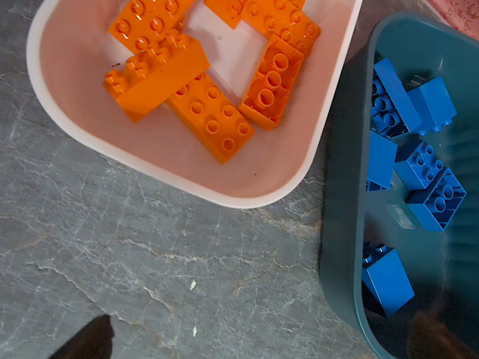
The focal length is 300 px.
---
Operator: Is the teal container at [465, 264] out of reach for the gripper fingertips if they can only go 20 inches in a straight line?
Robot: no
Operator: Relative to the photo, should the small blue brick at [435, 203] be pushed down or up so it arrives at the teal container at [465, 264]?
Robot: down
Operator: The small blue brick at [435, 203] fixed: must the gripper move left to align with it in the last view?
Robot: no
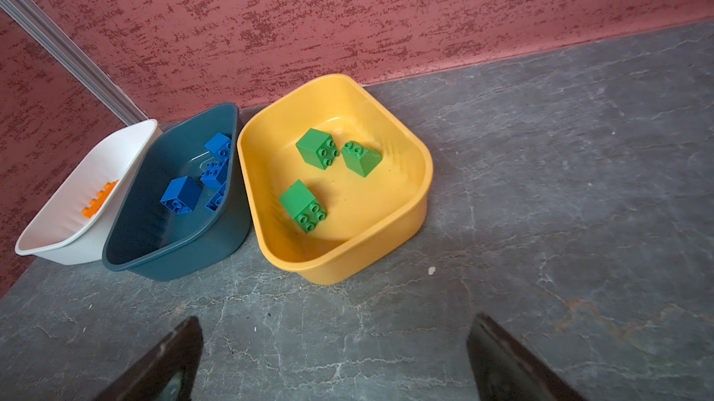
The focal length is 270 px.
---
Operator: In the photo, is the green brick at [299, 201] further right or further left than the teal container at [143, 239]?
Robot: right
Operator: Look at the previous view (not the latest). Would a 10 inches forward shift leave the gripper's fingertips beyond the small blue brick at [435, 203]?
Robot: yes
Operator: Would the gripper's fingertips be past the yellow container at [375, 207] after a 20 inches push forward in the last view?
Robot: yes
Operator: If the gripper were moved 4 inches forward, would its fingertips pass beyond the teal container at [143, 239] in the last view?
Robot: no
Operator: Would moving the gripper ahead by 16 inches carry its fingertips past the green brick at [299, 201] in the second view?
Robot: yes
